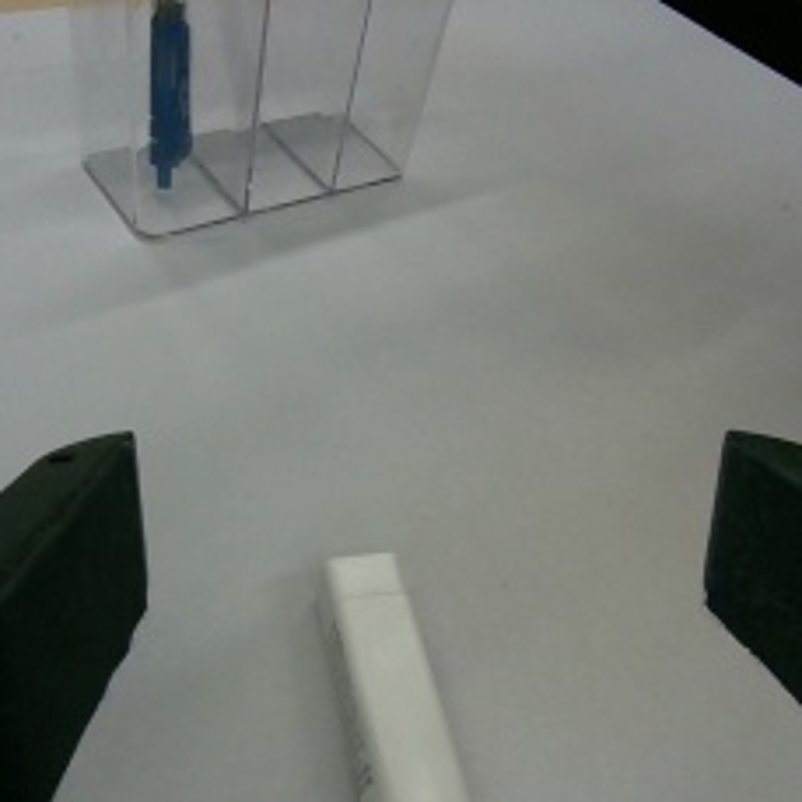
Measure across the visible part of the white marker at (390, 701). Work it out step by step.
True span ≈ 2.0 cm
Endpoints: (348, 714), (435, 689)
Apparent span = √((435 − 348)² + (714 − 689)²) = 91 px
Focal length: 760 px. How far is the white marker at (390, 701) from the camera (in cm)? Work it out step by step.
Depth = focal length × true span ÷ apparent span = 760 × 2.0 ÷ 91 = 16.7 cm
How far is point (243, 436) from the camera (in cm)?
23.2
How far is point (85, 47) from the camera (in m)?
0.26
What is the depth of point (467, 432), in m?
0.25
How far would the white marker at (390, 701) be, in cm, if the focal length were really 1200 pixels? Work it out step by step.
Depth = focal length × true span ÷ apparent span = 1200 × 2.0 ÷ 91 = 26.4 cm
